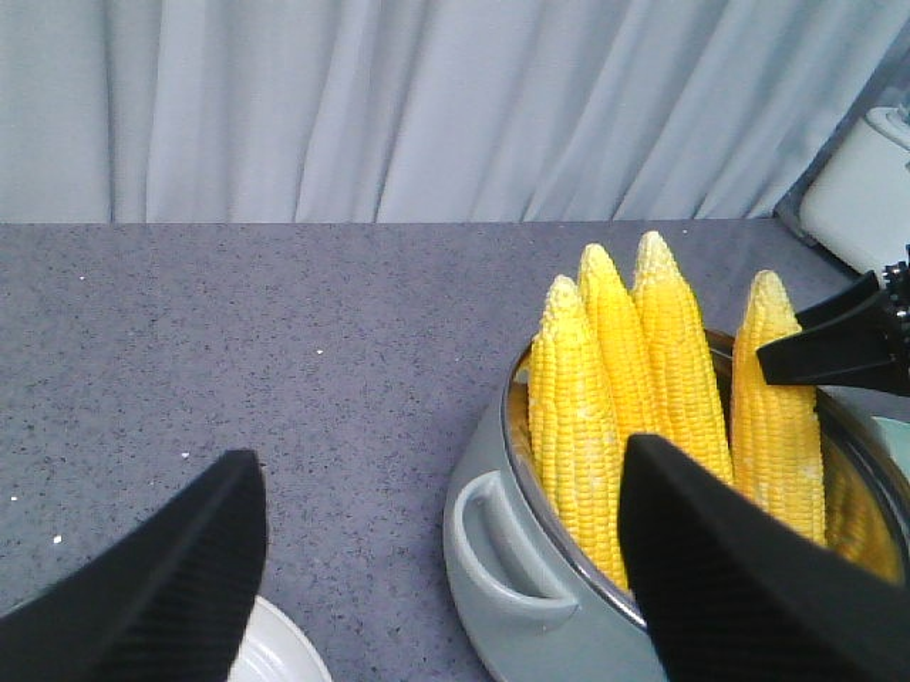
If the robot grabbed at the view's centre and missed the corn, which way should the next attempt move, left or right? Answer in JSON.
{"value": "right"}
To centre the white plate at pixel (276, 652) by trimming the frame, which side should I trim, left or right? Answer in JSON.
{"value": "right"}
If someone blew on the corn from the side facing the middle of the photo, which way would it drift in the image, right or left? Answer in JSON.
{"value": "right"}
